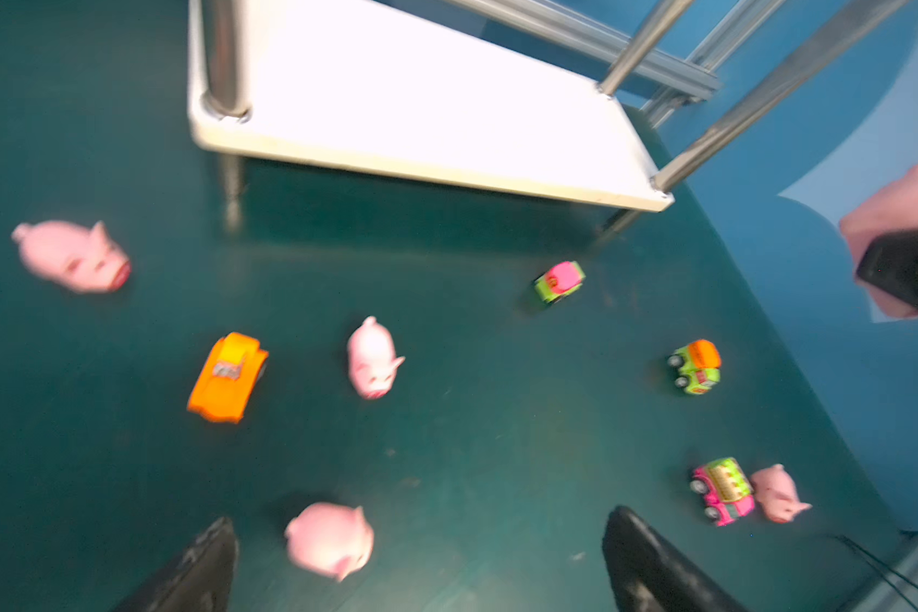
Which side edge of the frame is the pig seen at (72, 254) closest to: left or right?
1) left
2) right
1)
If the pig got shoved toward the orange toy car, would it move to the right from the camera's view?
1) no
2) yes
2)
